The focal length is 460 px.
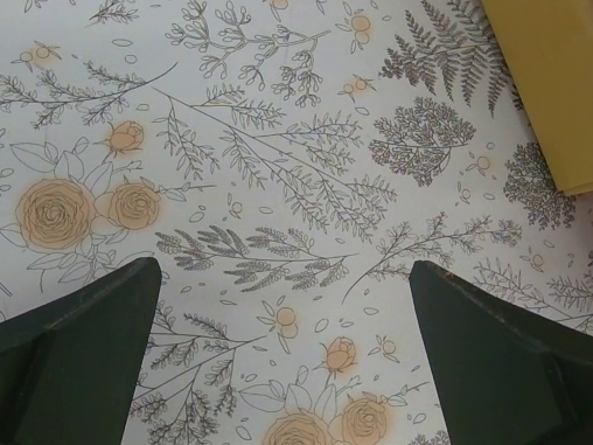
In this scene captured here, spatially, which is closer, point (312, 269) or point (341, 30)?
point (312, 269)

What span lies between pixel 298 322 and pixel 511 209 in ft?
0.52

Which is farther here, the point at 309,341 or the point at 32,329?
the point at 309,341

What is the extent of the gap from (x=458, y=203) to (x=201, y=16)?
19.8 cm

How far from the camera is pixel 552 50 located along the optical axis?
0.876 feet

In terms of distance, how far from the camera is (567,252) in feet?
1.00

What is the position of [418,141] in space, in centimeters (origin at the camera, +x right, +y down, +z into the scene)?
(7.8, -5.2, 29.4)

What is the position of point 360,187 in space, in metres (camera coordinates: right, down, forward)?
(0.039, -0.021, 0.280)

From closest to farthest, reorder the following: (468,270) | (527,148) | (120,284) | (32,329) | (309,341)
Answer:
(32,329), (120,284), (309,341), (468,270), (527,148)

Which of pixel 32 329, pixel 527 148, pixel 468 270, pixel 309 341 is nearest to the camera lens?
pixel 32 329

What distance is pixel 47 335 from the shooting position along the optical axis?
84mm

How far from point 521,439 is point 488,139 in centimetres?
25.7

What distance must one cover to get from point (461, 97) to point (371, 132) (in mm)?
71

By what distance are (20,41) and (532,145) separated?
1.070ft

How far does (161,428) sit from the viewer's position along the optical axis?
0.24 meters

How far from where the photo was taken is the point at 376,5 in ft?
0.99

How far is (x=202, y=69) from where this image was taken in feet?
0.89

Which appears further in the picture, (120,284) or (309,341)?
(309,341)

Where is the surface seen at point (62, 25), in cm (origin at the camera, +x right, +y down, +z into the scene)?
(-13.5, -11.4, 25.8)

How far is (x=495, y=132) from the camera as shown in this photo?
307 mm

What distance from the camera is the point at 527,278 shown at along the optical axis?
0.29m

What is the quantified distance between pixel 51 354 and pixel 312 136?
0.22 metres

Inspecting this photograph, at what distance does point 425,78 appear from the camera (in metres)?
0.30
